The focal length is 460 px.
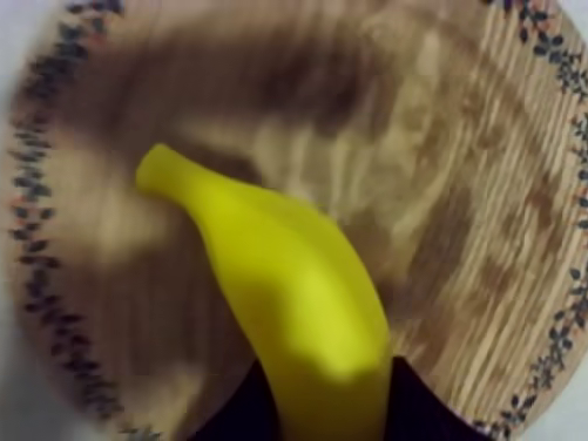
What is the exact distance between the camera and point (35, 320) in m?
0.213

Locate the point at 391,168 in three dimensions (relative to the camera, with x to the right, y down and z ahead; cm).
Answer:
(4.4, -2.4, 20.2)

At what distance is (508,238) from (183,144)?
16.3 cm

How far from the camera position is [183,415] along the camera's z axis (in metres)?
0.225

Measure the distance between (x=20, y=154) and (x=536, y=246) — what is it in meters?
0.265

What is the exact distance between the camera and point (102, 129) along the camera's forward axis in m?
0.198

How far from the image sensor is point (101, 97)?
0.195 metres

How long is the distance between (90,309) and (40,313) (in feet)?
0.107

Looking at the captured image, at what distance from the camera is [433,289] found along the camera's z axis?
0.699 feet

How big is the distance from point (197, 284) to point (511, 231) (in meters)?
0.155

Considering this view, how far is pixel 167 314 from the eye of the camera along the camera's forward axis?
0.213 metres

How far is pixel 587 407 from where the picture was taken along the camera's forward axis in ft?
0.758

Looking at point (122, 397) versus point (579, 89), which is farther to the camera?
point (122, 397)

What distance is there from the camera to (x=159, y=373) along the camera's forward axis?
0.219 meters

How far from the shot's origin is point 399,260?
0.210 m

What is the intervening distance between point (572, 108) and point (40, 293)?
0.948 ft

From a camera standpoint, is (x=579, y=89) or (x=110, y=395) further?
(x=110, y=395)

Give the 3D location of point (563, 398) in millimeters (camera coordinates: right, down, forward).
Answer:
(164, 109, 227)

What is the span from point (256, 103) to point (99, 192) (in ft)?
0.279

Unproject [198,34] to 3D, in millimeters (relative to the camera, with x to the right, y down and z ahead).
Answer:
(-44, -84, 191)
